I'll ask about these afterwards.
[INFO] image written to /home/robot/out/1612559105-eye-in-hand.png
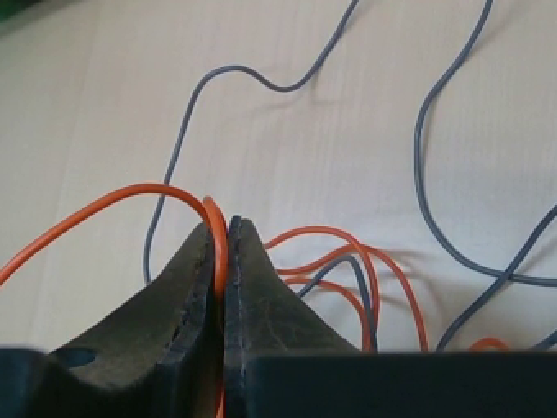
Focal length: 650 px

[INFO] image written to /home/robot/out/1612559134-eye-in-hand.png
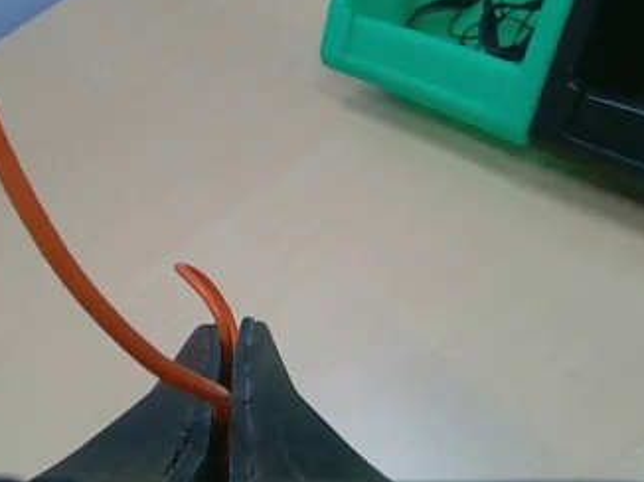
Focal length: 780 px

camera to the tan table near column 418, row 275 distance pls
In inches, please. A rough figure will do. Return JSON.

{"answer_in": 13}

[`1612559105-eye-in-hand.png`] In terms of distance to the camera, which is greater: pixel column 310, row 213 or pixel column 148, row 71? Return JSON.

{"answer": "pixel column 148, row 71"}

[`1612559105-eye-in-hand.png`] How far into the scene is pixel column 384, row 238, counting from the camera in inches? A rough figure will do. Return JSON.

{"answer_in": 8}

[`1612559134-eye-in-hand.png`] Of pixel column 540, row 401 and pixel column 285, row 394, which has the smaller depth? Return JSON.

{"answer": "pixel column 285, row 394"}

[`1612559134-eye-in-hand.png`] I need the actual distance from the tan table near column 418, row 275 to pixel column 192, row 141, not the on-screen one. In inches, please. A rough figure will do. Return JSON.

{"answer_in": 6}

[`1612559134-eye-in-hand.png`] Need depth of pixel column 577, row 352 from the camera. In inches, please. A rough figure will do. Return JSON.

{"answer_in": 11}

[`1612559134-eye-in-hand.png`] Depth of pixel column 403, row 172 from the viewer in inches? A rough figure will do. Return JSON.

{"answer_in": 14}

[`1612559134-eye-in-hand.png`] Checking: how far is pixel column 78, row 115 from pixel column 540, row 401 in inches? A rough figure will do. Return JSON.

{"answer_in": 13}

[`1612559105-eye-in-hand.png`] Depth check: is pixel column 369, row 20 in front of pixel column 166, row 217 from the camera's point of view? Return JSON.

{"answer": true}

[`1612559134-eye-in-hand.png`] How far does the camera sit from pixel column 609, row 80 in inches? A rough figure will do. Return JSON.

{"answer_in": 13}

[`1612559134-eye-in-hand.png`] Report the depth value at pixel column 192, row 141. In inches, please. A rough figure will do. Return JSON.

{"answer_in": 16}

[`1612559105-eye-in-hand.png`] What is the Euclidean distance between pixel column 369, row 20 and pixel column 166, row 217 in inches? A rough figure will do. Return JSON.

{"answer_in": 4}

